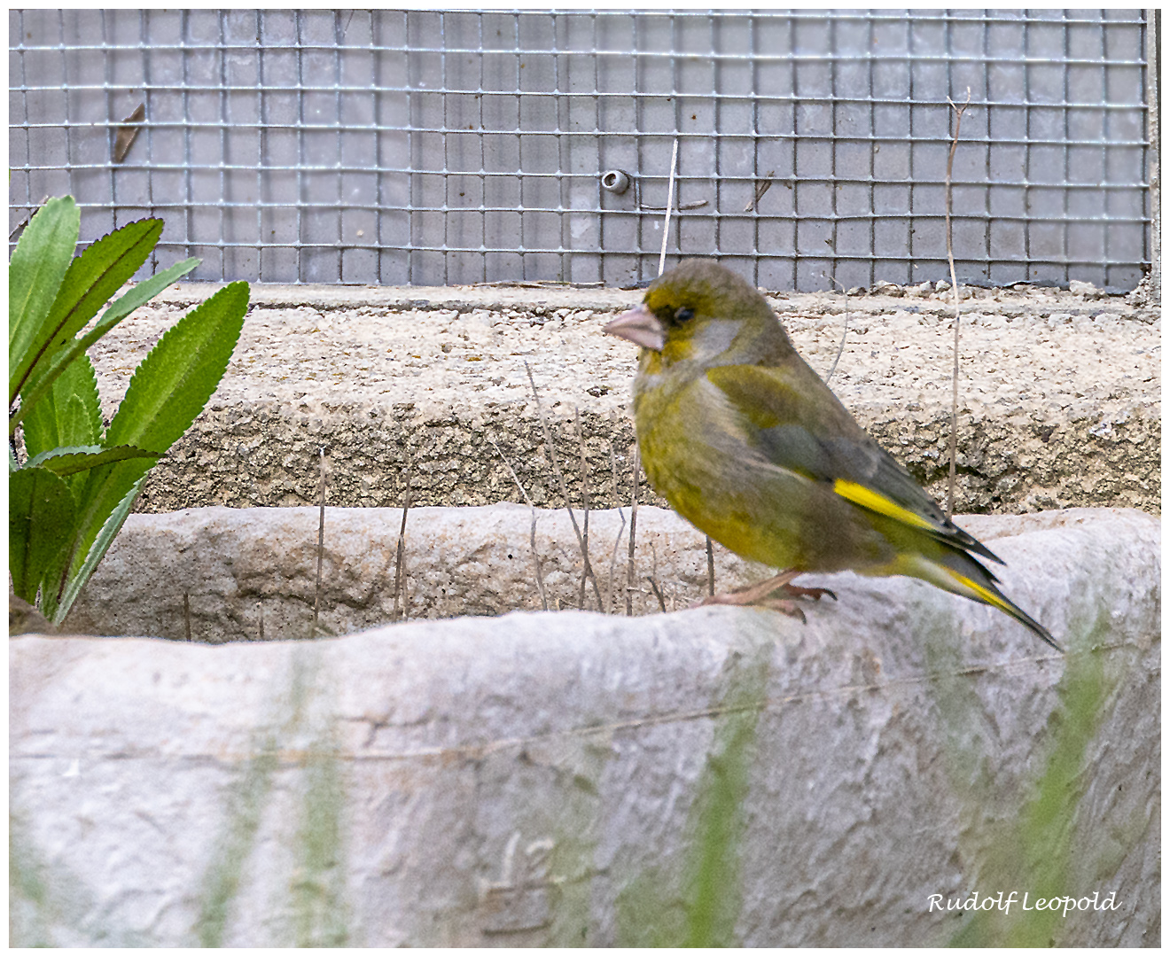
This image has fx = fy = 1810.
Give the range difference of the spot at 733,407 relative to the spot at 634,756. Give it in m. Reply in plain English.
How much farther the spot at 733,407 is than the spot at 634,756 from the camera: 0.075m.
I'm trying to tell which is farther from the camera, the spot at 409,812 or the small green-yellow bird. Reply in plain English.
Checking the spot at 409,812 against the small green-yellow bird, the farther from the camera turns out to be the small green-yellow bird.
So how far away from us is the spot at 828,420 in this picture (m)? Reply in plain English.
The spot at 828,420 lies at roughly 0.480m from the camera.
